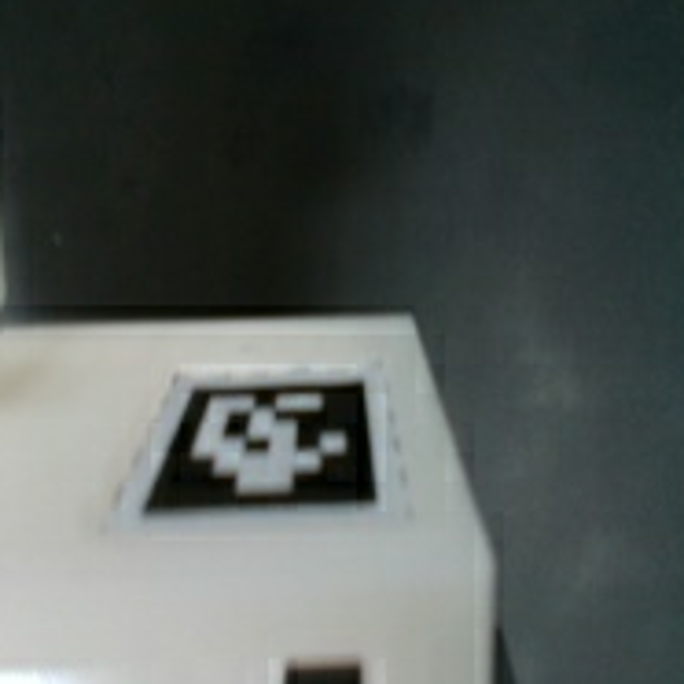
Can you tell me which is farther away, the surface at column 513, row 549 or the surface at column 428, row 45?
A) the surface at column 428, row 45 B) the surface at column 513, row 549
B
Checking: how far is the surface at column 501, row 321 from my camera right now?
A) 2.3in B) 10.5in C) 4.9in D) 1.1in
C
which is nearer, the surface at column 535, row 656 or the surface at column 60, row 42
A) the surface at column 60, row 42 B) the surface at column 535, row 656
A
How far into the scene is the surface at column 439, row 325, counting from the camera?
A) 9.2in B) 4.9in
B
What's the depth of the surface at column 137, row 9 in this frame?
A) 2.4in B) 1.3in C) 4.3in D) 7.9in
C
